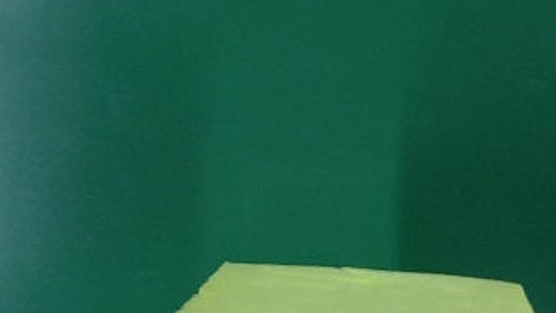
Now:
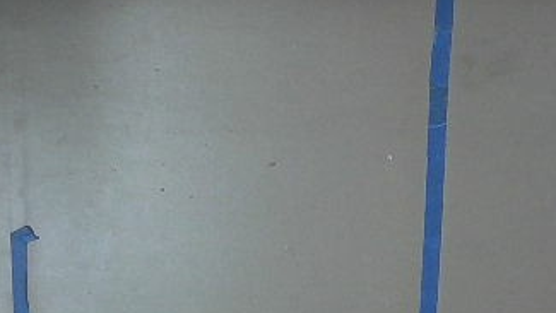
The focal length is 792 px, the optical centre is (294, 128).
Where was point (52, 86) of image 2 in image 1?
out of view
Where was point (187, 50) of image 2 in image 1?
out of view
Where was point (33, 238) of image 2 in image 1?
out of view
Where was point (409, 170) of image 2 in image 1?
out of view
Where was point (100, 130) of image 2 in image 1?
out of view
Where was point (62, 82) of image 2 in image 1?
out of view
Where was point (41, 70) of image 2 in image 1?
out of view
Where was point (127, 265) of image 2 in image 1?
out of view
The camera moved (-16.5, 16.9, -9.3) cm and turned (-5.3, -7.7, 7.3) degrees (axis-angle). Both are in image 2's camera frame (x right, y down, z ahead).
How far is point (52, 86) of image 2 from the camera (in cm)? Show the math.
Same point in image 1: out of view, so can't triangulate
Depth ~ 46.6 cm
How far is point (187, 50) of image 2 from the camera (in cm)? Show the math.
Same point in image 1: out of view, so can't triangulate
Depth ~ 45.7 cm
